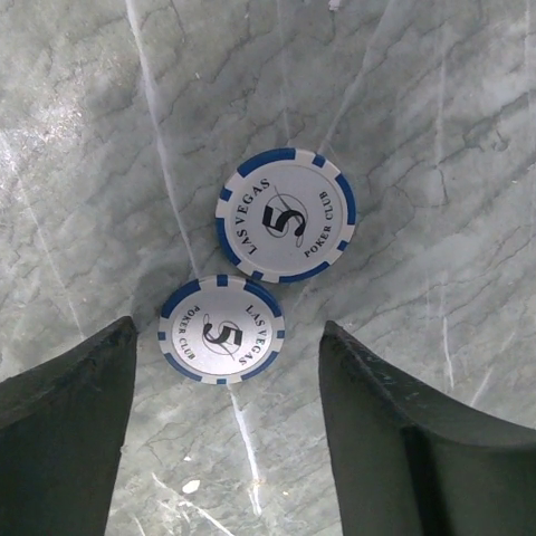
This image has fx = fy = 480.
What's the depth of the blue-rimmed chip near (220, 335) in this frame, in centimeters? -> Depth: 15.4 cm.
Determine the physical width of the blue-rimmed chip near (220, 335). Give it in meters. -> My estimate is 0.039 m.
